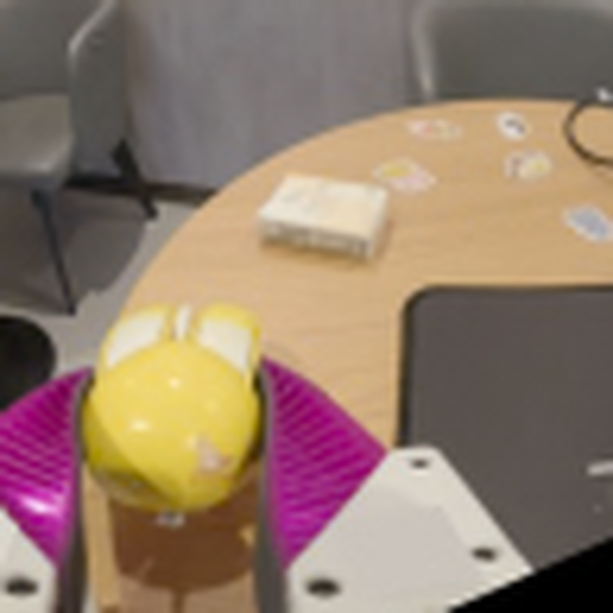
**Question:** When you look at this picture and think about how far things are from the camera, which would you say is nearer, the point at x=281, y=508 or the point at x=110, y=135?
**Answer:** The point at x=281, y=508.

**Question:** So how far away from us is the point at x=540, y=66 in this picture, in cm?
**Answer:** Approx. 98.3 cm.

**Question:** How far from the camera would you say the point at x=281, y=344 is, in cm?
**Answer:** Approx. 26.0 cm.

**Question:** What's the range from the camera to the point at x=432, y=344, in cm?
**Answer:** Approx. 25.3 cm.

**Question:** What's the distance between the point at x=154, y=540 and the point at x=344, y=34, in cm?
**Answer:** Approx. 135.8 cm.

